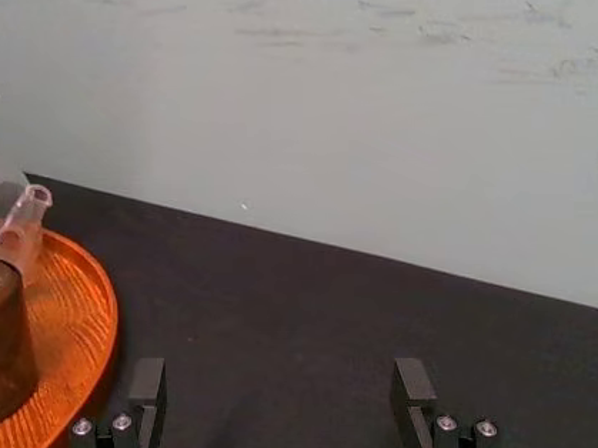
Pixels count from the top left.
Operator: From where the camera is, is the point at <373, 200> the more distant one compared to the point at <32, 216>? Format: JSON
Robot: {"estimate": true}
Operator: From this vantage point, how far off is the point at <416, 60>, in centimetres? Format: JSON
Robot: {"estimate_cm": 39.5}
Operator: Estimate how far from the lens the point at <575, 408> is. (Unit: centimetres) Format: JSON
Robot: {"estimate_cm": 30.4}
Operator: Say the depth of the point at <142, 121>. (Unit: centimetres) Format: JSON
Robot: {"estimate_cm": 50.4}
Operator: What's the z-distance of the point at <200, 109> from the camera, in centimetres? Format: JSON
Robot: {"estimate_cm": 47.6}
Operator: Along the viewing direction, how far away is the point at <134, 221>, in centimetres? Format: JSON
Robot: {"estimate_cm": 48.9}
